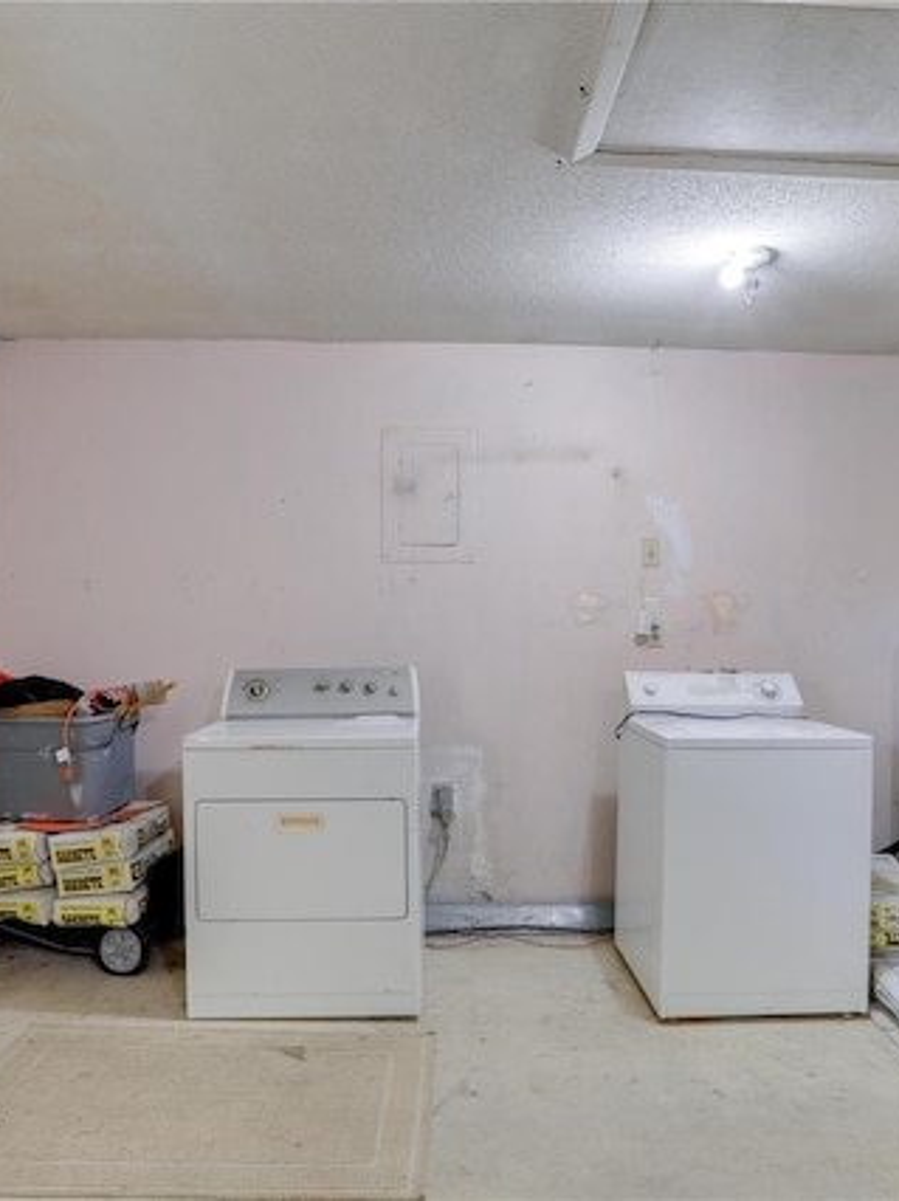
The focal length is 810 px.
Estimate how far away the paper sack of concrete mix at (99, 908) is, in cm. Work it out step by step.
Opposite edges: (51, 918), (148, 904)
Actual size ≈ 32.4 cm
Size in the image = √((148 - 51)² + (918 - 904)²) = 98 px
Depth = focal length · actual size / size in the image = 810 · 32.4 / 98 = 267.8 cm
